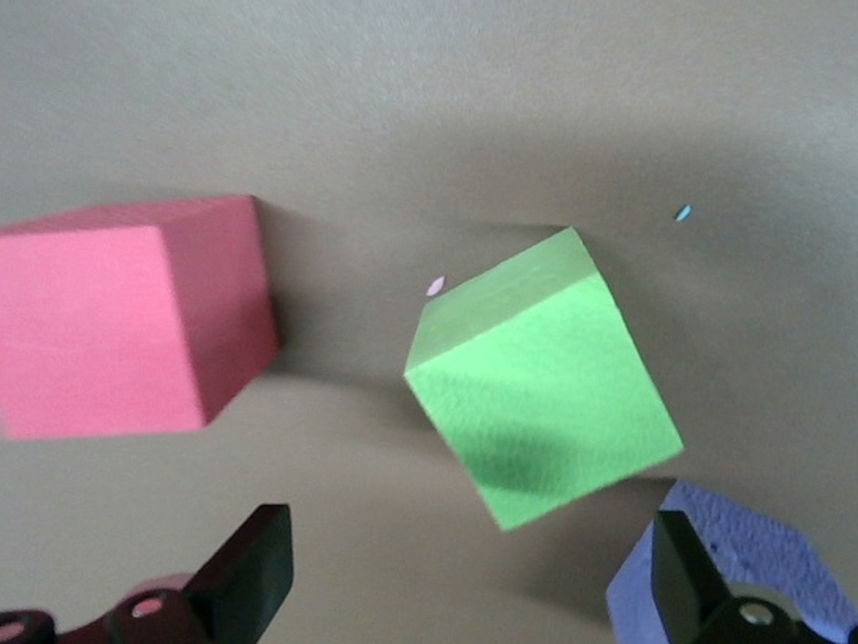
How much jaw opening does the green block at x=546, y=382 require?
A) 59 mm
B) 172 mm
C) 101 mm
D) 35 mm
A
What's the depth to the red block at x=135, y=317?
A) 94 mm
B) 160 mm
C) 274 mm
D) 55 mm
B
Now find how far the red block at x=135, y=317 is from the green block at x=546, y=382.
A) 15 mm
B) 111 mm
C) 29 mm
D) 56 mm
B
